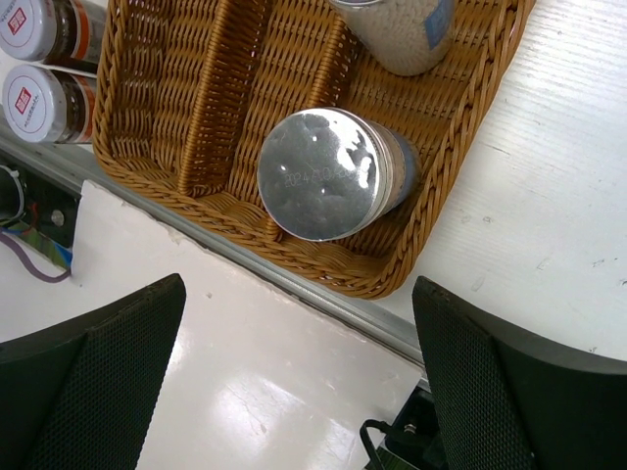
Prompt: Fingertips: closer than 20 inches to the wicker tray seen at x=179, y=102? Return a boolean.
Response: True

